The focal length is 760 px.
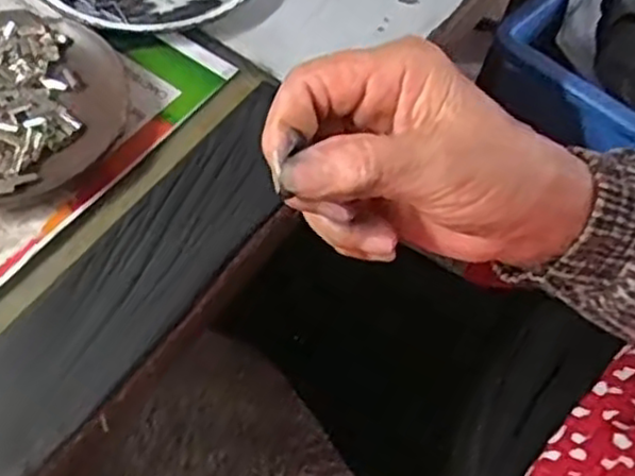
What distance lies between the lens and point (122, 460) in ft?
3.021

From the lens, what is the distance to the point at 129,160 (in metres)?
0.346

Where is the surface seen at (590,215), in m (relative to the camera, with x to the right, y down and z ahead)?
(0.101, -0.009, 0.297)

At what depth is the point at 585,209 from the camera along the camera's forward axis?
29.4 centimetres

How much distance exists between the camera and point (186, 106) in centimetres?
37.0

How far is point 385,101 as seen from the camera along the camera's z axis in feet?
0.903

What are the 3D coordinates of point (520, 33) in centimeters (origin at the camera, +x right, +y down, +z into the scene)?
(14.1, -14.5, 55.7)

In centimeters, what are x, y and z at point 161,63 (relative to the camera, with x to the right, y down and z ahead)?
(-8.2, -9.1, 38.6)

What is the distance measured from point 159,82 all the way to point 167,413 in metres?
0.677

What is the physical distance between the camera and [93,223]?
0.332 m

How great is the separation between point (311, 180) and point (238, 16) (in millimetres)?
183

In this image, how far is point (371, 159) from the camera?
0.838ft

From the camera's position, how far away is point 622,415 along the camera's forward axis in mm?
411

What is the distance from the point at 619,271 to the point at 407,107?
4.47 inches

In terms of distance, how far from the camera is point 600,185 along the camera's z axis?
0.975ft
